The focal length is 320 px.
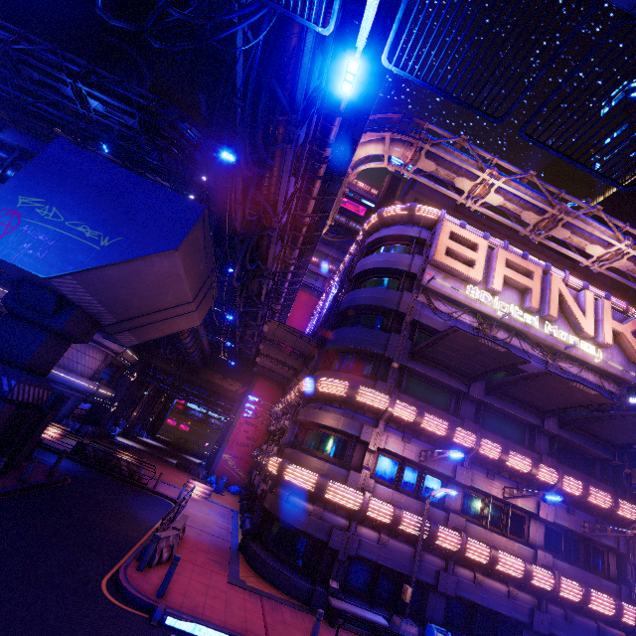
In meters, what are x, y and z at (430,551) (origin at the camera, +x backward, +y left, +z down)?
(-14.88, -5.28, 10.91)

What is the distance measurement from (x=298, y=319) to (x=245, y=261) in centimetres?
2790

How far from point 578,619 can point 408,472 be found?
10.2 m

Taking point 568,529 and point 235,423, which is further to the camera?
point 235,423

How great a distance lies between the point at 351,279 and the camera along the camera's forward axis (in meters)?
23.4

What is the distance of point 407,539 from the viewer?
49.1 feet

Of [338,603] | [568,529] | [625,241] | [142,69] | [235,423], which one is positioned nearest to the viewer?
[338,603]

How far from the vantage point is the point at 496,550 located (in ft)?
48.6

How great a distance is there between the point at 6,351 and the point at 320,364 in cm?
1551

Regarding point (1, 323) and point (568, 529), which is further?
point (568, 529)

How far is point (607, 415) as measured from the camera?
1670 centimetres

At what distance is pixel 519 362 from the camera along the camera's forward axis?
15242mm

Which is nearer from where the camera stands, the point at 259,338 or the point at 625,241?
the point at 625,241

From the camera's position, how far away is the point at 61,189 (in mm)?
13703

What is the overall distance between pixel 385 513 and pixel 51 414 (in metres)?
16.7

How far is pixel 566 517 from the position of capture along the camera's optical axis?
17078 millimetres

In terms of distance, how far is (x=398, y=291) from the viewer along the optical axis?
19.8 meters

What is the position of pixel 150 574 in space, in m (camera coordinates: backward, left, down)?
(-10.45, 5.50, 8.44)

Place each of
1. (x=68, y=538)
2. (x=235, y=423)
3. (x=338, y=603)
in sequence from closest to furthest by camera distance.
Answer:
(x=68, y=538), (x=338, y=603), (x=235, y=423)

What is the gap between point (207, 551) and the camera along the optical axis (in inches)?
574

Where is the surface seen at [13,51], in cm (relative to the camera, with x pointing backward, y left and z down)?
(-2139, 2049, -1795)

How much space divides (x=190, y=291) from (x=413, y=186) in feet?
68.1

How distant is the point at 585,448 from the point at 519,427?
4.16 meters
